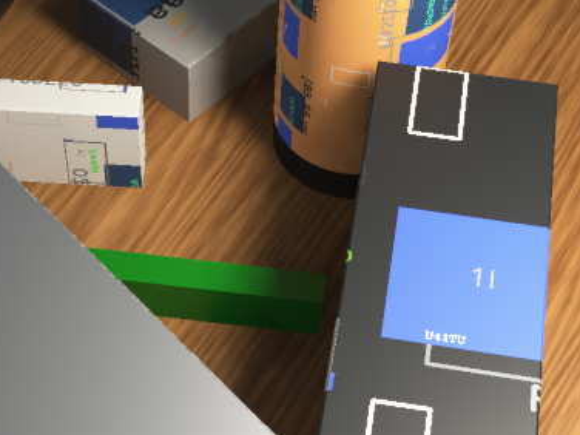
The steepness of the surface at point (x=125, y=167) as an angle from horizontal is 90°.
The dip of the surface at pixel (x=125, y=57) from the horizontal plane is 90°.
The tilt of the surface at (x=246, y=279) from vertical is 90°.
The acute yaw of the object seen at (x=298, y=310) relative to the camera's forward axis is 87°.
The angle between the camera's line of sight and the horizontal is 51°.
